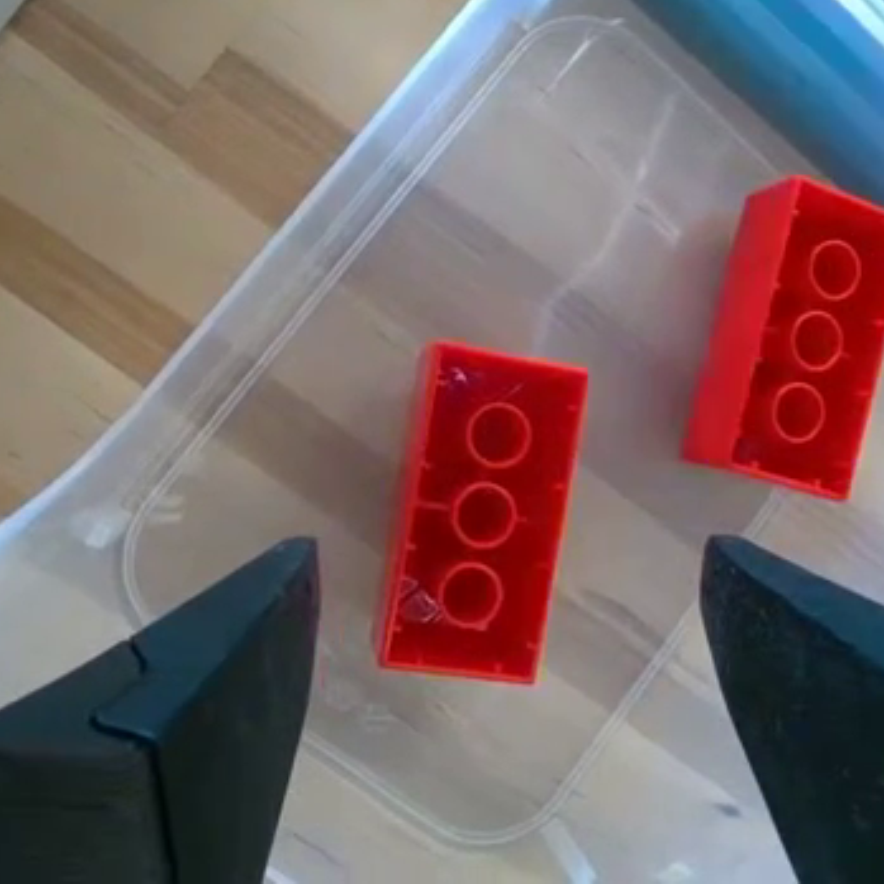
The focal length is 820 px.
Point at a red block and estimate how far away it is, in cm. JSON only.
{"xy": [821, 246], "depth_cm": 17.7}
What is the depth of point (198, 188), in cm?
17.6
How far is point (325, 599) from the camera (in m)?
0.184
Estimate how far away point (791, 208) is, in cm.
17.5
